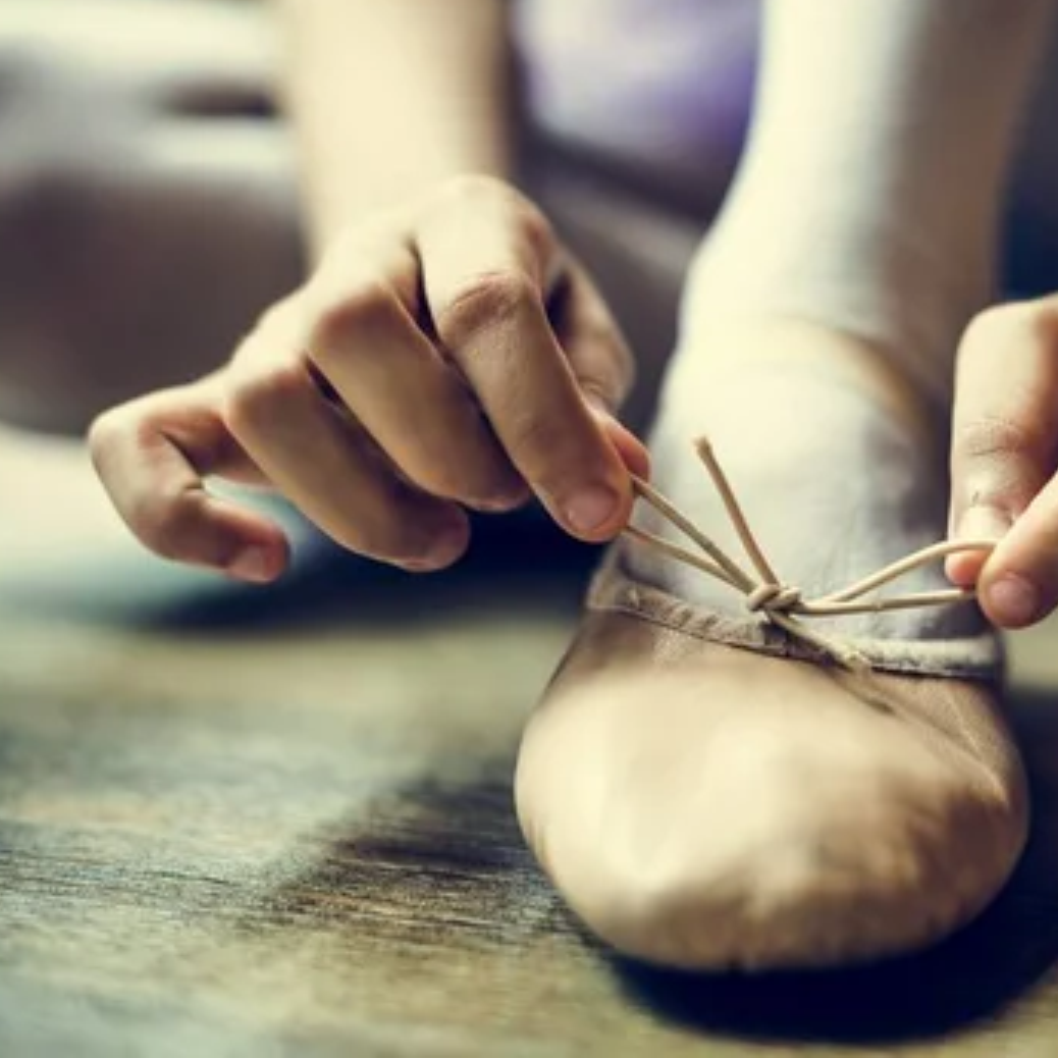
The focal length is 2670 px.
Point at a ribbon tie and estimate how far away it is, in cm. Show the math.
Pixel: (769, 579)
Opposite edges: (631, 524), (967, 600)
Apparent size = sqrt((967 - 631)**2 + (600 - 524)**2) = 344 px
Real size ~ 5.4 cm
Depth = focal length * real size / apparent size = 2670 * 5.4 / 344 = 41.9 cm
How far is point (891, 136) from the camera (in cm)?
47.6
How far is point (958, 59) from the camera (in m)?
0.48
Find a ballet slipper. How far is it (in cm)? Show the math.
Pixel: (769, 778)
Opposite edges: (524, 747), (1025, 814)
Apparent size = sqrt((1025 - 524)**2 + (814 - 747)**2) = 505 px
Real size ~ 7.4 cm
Depth = focal length * real size / apparent size = 2670 * 7.4 / 505 = 39.1 cm
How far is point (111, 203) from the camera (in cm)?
61.8
